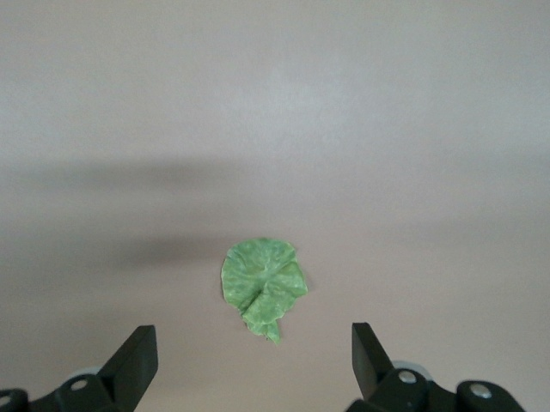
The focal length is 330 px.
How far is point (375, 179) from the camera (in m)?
0.416
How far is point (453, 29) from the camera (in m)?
0.391
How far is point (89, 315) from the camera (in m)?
0.409
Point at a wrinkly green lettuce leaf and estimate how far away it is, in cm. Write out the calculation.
Position in the image: (262, 276)
Edges: (241, 317), (284, 241)
Size in the image = sqrt((284 - 241)^2 + (317 - 241)^2) = 87 px
Actual size ≈ 11.1 cm
Distance from the camera = focal length * actual size / size in the image = 330 * 11.1 / 87 = 42.1 cm
